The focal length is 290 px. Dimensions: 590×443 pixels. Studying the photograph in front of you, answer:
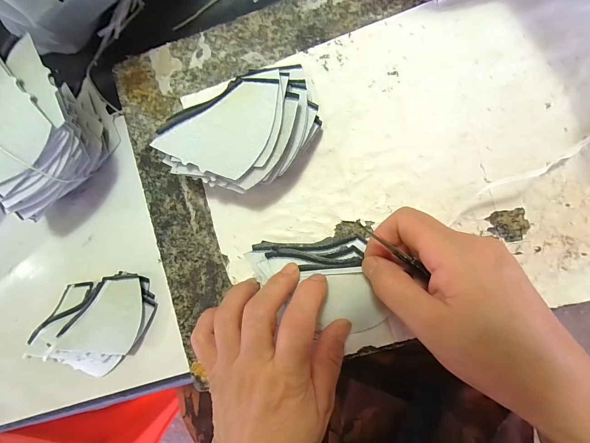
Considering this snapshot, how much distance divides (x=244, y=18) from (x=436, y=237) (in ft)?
0.770

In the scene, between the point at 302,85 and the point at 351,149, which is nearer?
the point at 302,85

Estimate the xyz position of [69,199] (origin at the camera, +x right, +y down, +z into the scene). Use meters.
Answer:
(-0.229, -0.022, 0.299)

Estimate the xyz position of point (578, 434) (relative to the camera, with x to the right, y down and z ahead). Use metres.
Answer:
(0.131, 0.098, 0.136)

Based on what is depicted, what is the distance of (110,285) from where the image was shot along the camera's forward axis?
0.275 m

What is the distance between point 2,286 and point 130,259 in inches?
5.46

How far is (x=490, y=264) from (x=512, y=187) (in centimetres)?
10.7

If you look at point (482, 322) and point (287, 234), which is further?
point (287, 234)

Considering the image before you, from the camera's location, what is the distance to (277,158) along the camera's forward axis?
0.671 feet

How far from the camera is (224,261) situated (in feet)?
0.828

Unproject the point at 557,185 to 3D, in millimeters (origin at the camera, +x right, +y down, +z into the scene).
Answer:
(199, -27, 224)

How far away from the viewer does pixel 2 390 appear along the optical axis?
31.7 centimetres

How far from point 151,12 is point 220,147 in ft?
0.680

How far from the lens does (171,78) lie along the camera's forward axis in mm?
257

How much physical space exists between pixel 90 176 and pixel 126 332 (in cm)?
15.9

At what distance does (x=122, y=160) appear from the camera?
11.84 inches

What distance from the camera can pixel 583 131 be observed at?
22.1 centimetres

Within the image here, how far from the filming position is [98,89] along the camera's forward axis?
11.38 inches

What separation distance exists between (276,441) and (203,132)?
0.674ft

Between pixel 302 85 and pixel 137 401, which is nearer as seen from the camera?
pixel 302 85

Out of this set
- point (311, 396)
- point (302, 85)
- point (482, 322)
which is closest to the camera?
point (482, 322)

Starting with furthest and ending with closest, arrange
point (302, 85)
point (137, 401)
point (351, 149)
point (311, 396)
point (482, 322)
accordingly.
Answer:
point (137, 401) → point (351, 149) → point (302, 85) → point (311, 396) → point (482, 322)

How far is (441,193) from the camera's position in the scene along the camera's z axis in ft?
0.766
